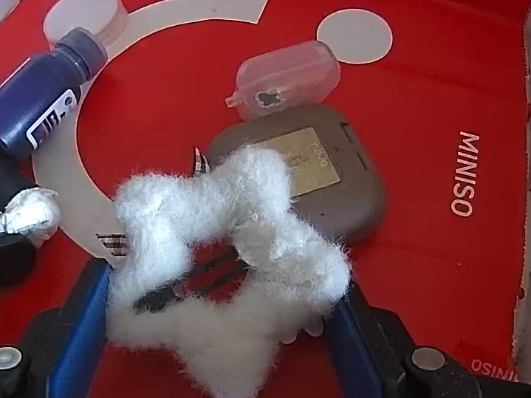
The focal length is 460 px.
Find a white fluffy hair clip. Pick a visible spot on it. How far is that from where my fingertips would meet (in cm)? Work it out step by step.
Where the fingertips would meet: pixel (215, 278), depth ≈ 12.9 cm
White fluffy hair clip: pixel (225, 343), depth ≈ 10.1 cm
Ahead = object depth − fingertip depth = 10.1 − 12.9 = -2.8 cm
Right of the fingertips ≈ 0.2 cm
Down from the fingertips ≈ 0.8 cm
Distance = √(ahead² + right² + down²) = √((-2.8)² + 0.2² + 0.8²) = 2.9 cm
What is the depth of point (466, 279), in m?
0.116
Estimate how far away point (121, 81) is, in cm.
18.2
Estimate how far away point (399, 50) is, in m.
0.169
